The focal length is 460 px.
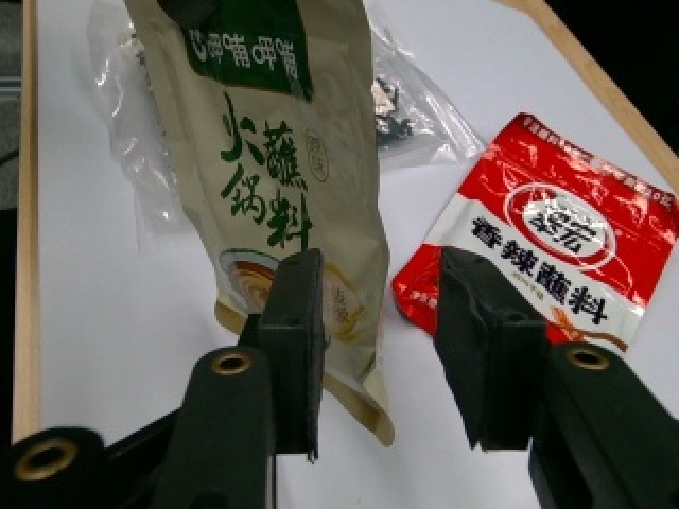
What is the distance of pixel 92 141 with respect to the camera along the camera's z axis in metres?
0.32

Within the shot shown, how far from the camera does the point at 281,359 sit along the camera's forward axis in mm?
72

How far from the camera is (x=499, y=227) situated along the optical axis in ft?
1.11

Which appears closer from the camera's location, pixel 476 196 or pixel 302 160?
pixel 302 160

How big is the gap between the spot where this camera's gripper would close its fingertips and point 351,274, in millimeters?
31

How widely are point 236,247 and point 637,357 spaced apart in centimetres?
28.8

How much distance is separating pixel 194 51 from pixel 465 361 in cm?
12.3

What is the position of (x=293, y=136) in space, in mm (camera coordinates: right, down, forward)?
(-13, -35, 137)

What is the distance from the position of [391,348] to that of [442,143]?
0.603 feet

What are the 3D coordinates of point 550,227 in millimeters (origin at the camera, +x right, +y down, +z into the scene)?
(160, -20, 348)

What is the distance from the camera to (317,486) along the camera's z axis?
0.23m

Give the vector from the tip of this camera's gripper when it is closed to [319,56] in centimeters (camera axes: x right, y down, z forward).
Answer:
(-1.5, -5.7, 0.6)

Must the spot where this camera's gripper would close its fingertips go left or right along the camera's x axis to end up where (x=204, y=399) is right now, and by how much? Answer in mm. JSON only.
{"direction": "left", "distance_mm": 27}

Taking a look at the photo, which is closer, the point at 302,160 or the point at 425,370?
the point at 302,160

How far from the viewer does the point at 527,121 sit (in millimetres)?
375

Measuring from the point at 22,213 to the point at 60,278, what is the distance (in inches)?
2.25

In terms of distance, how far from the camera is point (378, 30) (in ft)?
1.48

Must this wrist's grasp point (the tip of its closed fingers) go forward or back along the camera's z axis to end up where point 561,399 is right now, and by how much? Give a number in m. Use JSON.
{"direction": "back", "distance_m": 0.049}

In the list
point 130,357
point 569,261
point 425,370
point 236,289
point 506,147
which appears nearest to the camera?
point 236,289

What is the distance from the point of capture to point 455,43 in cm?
47.2

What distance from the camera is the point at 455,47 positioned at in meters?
0.47

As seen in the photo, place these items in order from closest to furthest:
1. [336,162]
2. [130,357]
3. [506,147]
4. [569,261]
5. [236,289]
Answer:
1. [336,162]
2. [236,289]
3. [130,357]
4. [569,261]
5. [506,147]

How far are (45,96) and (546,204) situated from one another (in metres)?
0.38

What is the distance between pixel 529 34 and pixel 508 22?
2.8 cm

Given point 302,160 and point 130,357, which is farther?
point 130,357

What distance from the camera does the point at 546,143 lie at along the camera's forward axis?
0.38 meters

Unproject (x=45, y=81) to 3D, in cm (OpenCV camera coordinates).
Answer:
(-21.4, -12.6, 33.5)
